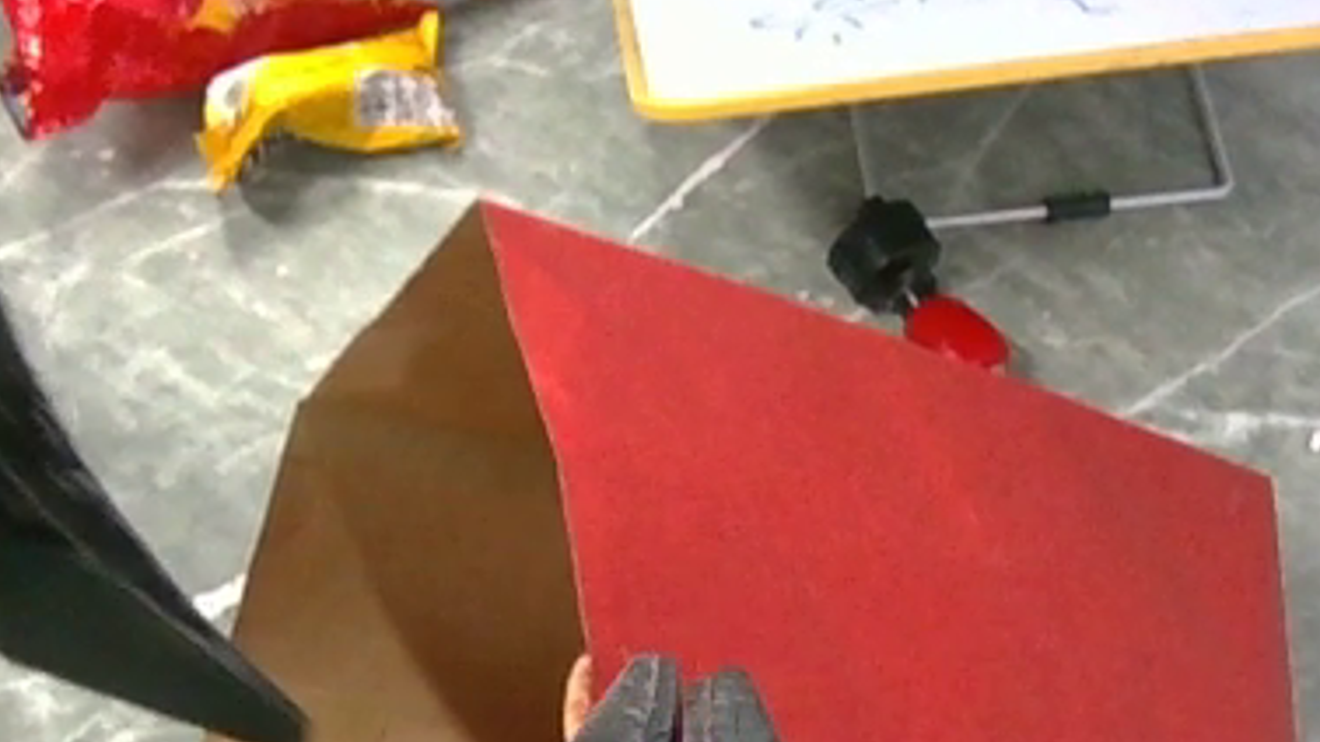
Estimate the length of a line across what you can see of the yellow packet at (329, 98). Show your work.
Physical size ≈ 9.4 cm
Opposite edges: (206, 123), (440, 77)
Apparent size = √((440 - 206)² + (123 - 77)²) = 238 px
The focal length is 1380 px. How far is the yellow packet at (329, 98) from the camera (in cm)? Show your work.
Distance = focal length · physical size / apparent size = 1380 · 9.4 / 238 = 54.5 cm
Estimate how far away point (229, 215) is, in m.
0.565
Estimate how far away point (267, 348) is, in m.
0.542
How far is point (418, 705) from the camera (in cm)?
41.8
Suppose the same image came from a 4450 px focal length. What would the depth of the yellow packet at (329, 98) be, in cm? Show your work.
Distance = focal length · physical size / apparent size = 4450 · 9.4 / 238 = 175.8 cm
